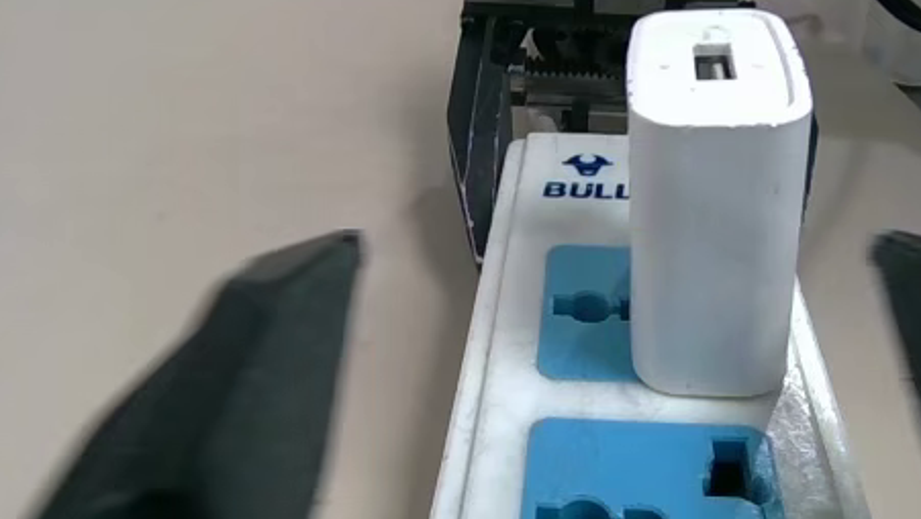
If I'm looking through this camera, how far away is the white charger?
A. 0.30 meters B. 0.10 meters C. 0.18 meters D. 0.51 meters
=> B
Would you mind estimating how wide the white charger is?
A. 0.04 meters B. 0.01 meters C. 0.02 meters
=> C
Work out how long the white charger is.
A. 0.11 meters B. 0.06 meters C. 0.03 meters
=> B
